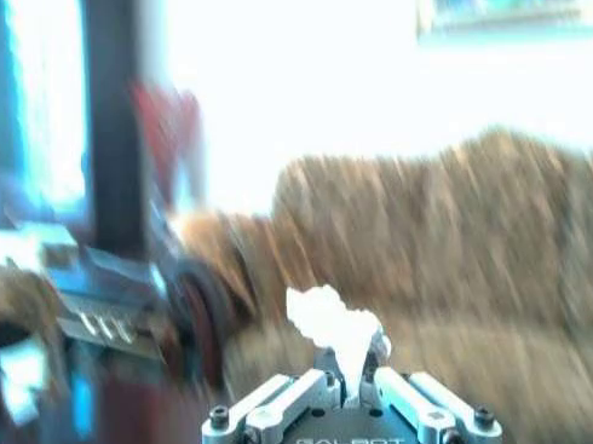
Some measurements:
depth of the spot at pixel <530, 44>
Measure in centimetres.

The spot at pixel <530, 44> sits about 158.9 cm away.

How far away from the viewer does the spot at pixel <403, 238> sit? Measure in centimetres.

It's 154.9 cm away.

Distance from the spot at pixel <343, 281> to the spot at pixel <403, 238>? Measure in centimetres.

roughly 27.4 cm

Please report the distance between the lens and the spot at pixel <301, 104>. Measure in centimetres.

It's about 204.5 cm away.

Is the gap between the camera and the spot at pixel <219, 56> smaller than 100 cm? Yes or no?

no

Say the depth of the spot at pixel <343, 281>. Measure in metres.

The depth is 1.598 m.

